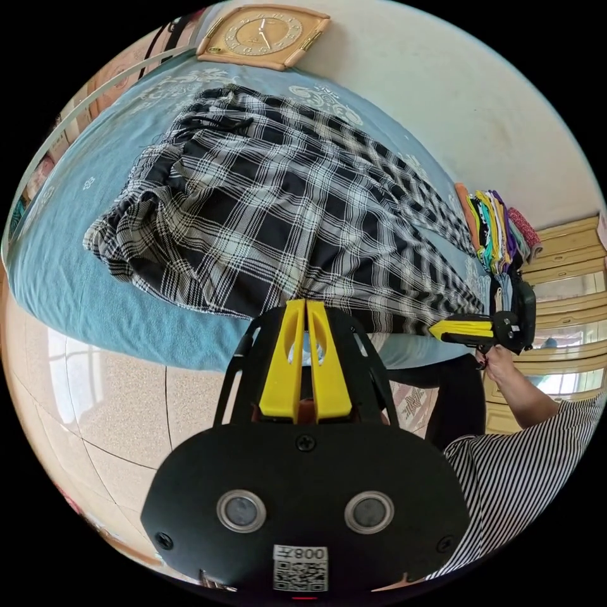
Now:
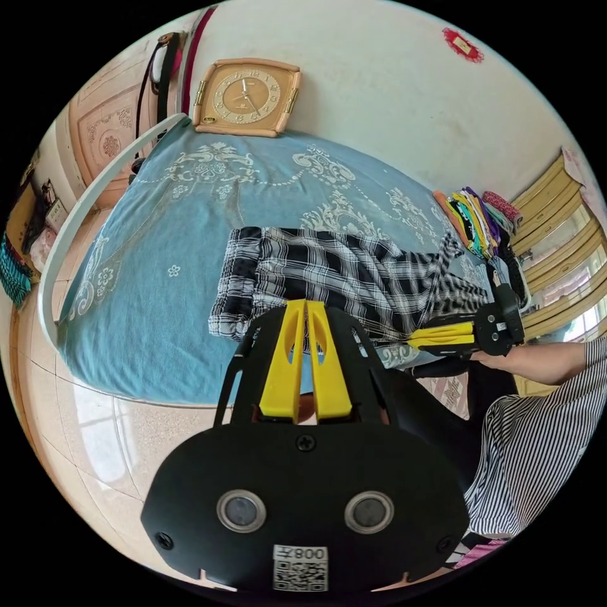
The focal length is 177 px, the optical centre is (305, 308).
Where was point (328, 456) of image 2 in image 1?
on the gripper
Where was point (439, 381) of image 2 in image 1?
[403, 386]
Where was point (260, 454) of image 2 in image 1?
on the gripper
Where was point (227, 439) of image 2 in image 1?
on the gripper
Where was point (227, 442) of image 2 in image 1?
on the gripper
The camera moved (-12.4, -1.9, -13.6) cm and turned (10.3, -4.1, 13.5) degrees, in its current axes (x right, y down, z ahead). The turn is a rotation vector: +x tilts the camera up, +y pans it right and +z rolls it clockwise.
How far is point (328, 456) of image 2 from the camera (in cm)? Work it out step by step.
Same point in image 1: it moves with the camera, so can't triangulate
Estimated depth ≈ 4.3 cm
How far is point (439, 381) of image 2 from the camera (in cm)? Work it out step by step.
Same point in image 1: (403, 386)
Lens distortion: too large to triangulate
Estimated depth ≈ 118.9 cm
